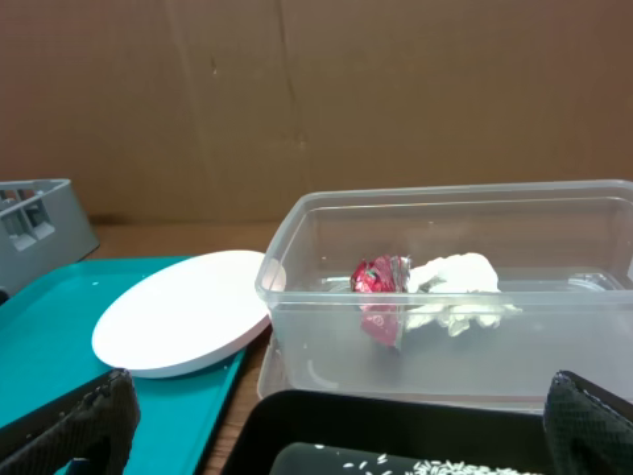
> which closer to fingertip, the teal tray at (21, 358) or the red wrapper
red wrapper
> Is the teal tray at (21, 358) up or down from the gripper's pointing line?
down
